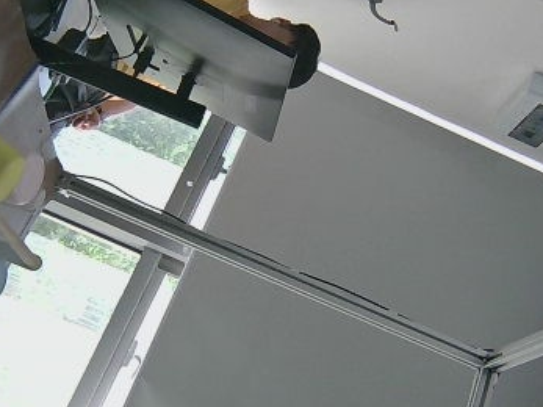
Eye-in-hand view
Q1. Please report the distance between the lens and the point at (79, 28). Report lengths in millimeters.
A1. I'd say 1465 millimeters.

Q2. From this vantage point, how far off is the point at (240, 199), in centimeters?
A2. Maybe 275.8 centimeters.

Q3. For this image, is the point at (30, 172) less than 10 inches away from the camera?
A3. no

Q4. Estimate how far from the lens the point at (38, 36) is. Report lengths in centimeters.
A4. The depth is 121.4 centimeters.

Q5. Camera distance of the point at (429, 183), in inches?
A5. Estimated at 112.1 inches.

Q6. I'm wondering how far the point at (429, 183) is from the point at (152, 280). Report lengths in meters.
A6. Approximately 1.138 meters.

